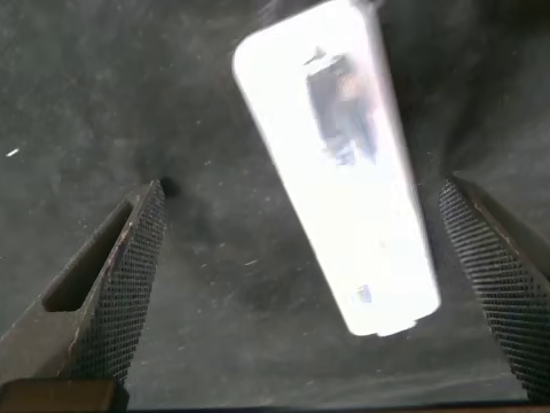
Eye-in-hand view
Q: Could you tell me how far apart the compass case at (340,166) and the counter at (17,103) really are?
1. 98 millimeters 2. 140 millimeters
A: 1. 98 millimeters
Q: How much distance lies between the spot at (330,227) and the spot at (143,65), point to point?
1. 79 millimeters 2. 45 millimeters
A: 1. 79 millimeters
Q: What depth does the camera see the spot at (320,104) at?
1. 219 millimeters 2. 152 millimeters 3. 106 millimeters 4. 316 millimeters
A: 3. 106 millimeters
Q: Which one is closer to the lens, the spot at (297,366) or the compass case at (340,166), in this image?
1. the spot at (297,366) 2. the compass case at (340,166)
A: 2. the compass case at (340,166)
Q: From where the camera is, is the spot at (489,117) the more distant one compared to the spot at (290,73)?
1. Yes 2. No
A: 1. Yes
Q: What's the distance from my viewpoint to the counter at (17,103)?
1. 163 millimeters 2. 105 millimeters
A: 2. 105 millimeters
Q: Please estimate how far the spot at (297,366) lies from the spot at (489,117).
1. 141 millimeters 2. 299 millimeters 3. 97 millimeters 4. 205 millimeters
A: 1. 141 millimeters
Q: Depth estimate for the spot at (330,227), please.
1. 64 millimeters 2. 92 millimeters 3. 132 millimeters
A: 3. 132 millimeters
